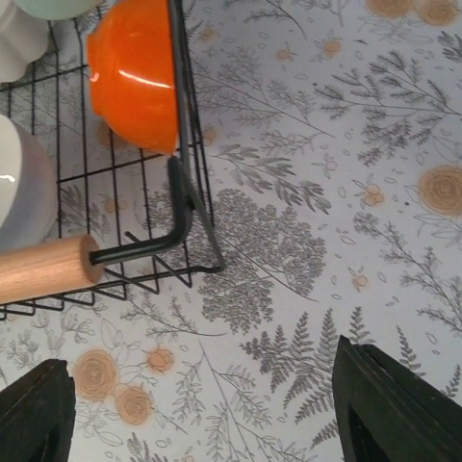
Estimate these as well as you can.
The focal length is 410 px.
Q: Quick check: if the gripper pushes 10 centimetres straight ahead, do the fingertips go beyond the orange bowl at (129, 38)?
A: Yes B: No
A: B
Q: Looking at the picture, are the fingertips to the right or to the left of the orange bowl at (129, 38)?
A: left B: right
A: B
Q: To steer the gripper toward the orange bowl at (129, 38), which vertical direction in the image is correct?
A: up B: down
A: A
